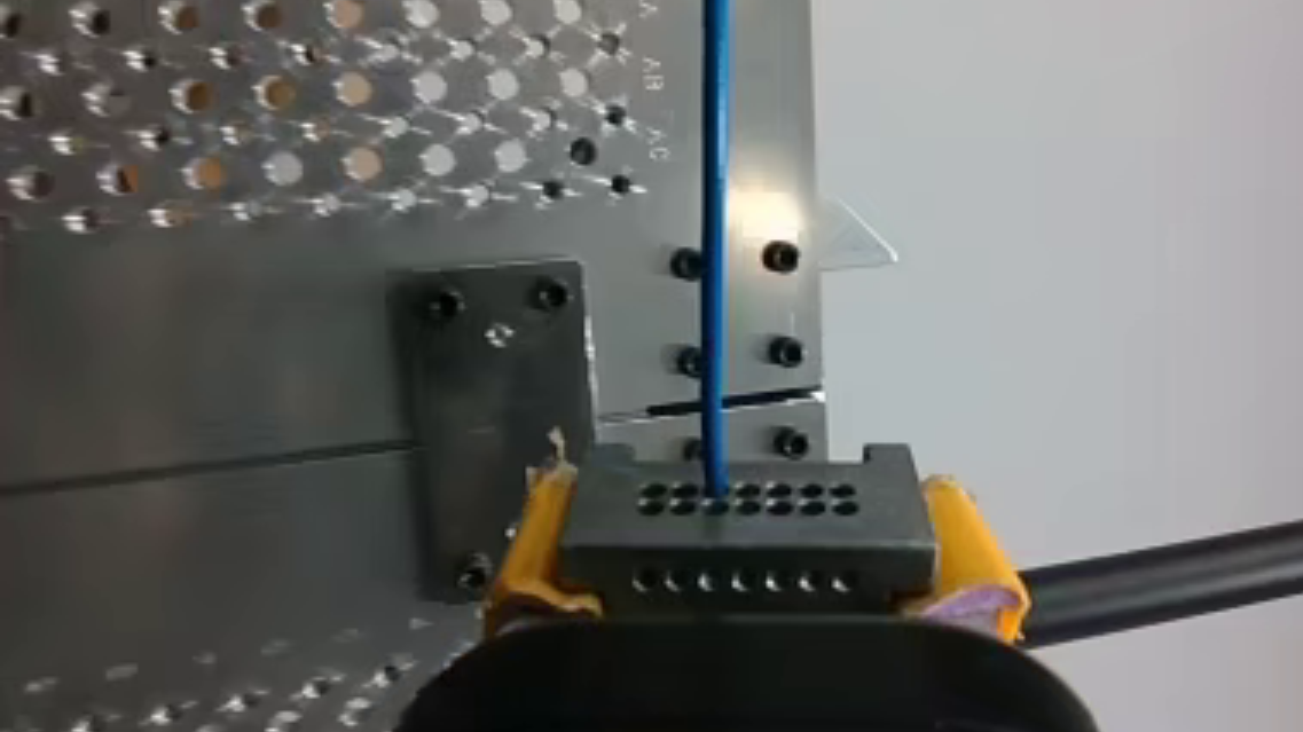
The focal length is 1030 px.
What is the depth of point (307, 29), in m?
0.28
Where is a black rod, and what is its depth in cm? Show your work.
Location: (1239, 565)
Edge pixels: (1235, 535), (1247, 602)
Size in the image = sqrt((1247 - 1235)^2 + (602 - 535)^2) = 68 px
Physical size: about 2.7 cm
Distance = focal length * physical size / size in the image = 1030 * 2.7 / 68 = 40.9 cm
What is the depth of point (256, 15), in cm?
27.3
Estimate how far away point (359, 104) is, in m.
0.28
